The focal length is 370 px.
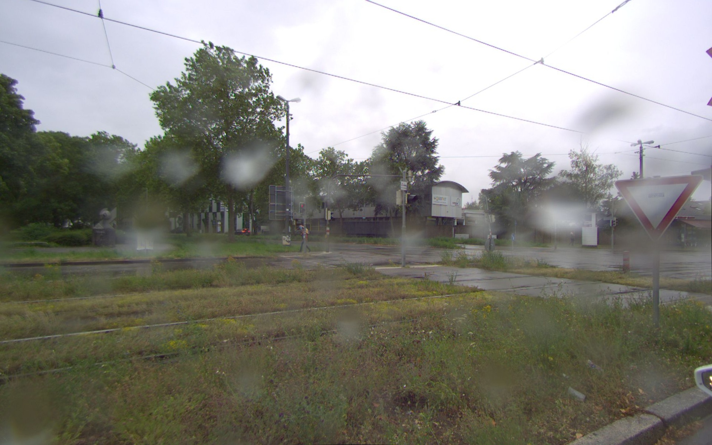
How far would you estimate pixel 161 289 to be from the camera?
316 inches

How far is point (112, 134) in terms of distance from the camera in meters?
66.5

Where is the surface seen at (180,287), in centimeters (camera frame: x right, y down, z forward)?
(-408, 137, 836)

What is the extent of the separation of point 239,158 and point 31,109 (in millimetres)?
13461

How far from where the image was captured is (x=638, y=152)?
37.5 meters

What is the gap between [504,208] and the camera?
4975 cm

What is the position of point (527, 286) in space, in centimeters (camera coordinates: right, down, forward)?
(428, 149, 928)

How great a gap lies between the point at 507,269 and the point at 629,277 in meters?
3.53

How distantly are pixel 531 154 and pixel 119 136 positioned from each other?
81730mm

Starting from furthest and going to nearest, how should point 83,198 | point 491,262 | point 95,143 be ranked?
point 95,143, point 83,198, point 491,262

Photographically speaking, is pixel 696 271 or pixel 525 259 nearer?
pixel 696 271

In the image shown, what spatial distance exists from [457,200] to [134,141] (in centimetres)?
5959

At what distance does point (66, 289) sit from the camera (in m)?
7.88

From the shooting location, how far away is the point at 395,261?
15.0m

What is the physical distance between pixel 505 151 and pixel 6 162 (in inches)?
3051

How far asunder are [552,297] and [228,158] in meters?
31.8

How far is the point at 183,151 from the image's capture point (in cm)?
3289

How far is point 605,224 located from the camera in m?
4.68

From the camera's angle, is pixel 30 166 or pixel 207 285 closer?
pixel 207 285

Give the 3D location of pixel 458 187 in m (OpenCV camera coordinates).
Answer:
(17.56, -6.31, 64.45)

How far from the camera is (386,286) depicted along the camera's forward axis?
8333 millimetres

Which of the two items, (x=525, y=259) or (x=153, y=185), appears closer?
(x=525, y=259)

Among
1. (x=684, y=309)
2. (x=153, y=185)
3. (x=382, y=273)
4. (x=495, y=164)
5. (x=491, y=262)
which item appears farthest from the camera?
(x=495, y=164)
